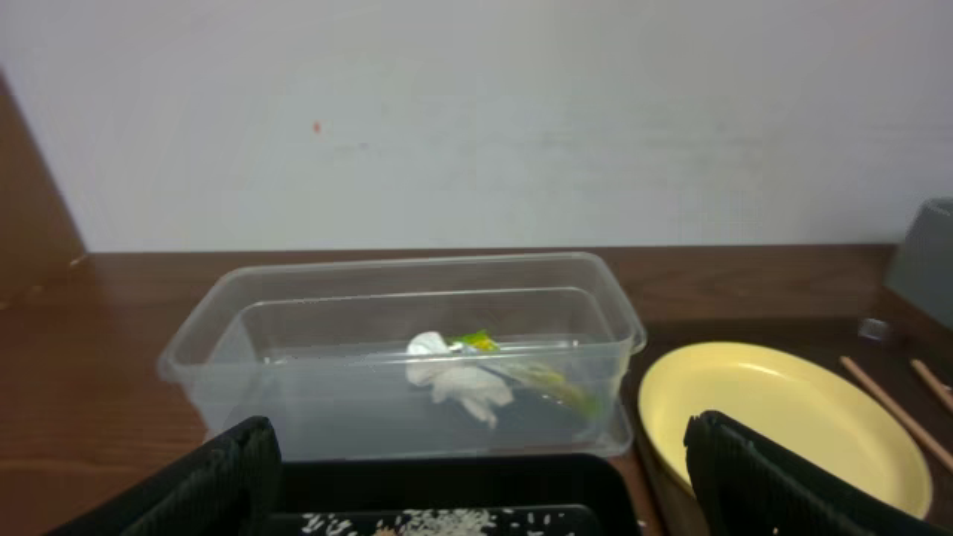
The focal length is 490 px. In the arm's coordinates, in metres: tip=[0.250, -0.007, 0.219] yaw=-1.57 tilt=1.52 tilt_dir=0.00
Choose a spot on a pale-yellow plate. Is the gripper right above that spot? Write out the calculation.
Pale-yellow plate: at (785, 396)
Going straight down, the gripper lands: below the image
Offset right in the image ≈ 0.255 m
Offset up in the image ≈ 0.229 m
Image right, in the arm's axes = (cos(yaw), sin(yaw)) = (cos(-1.57), sin(-1.57)) = (0.001, -1.000)
Image up, in the arm's axes = (-sin(yaw), cos(yaw)) = (1.000, 0.001)
Move = offset right * image right + offset up * image up = 0.255 * (0.001, -1.000) + 0.229 * (1.000, 0.001) = (0.229, -0.255) m
Goal = tip + move = (0.250, -0.007) + (0.229, -0.255) = (0.479, -0.262) m
Distance to move = sqrt(0.229^2 + (-0.255)^2) = 0.343 m
Lined up (within 0.02 m)? 0.343 >= 0.02, so no
